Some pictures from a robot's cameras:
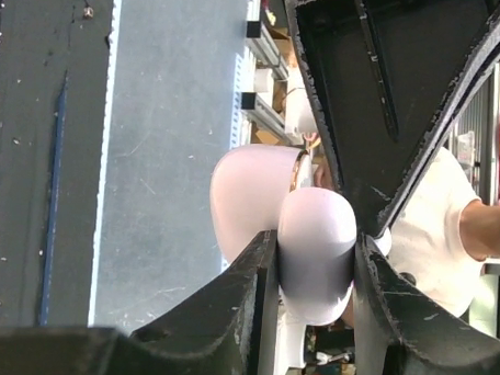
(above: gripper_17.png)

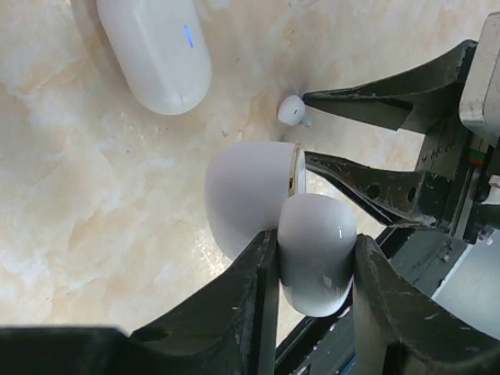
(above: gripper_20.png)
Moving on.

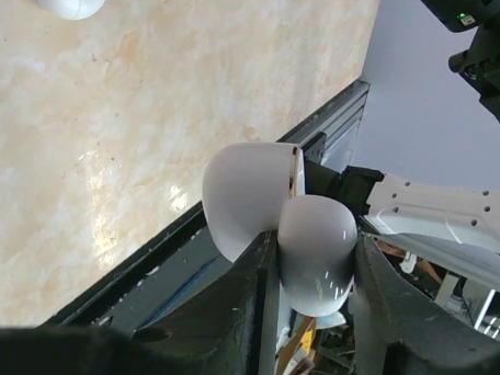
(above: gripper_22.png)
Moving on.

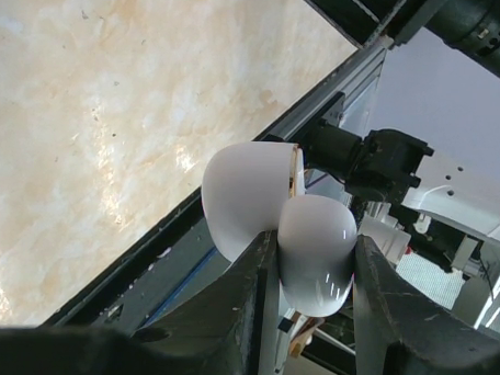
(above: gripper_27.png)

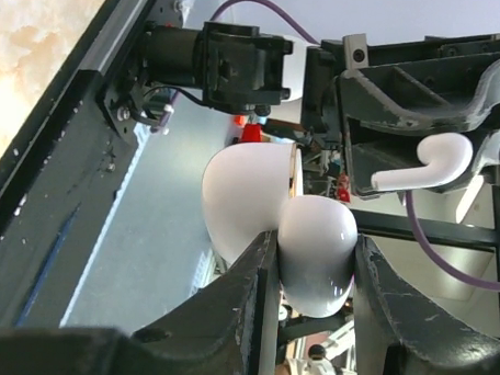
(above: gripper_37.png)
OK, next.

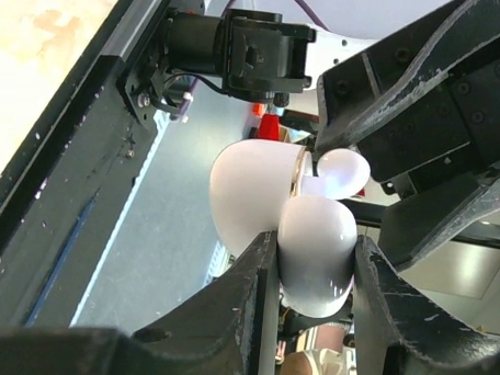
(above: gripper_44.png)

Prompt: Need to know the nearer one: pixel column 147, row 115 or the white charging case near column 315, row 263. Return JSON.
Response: {"result": "white charging case near column 315, row 263"}

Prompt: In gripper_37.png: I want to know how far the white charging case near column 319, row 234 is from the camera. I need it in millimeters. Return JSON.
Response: {"result_mm": 123}

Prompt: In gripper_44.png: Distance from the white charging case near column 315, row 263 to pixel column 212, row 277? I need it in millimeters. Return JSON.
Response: {"result_mm": 770}

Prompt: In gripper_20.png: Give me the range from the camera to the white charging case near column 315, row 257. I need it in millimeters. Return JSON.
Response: {"result_mm": 124}

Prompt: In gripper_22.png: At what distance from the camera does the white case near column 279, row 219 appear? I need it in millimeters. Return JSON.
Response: {"result_mm": 130}

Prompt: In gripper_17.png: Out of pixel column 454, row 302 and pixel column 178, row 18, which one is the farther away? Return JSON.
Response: {"result": "pixel column 454, row 302"}

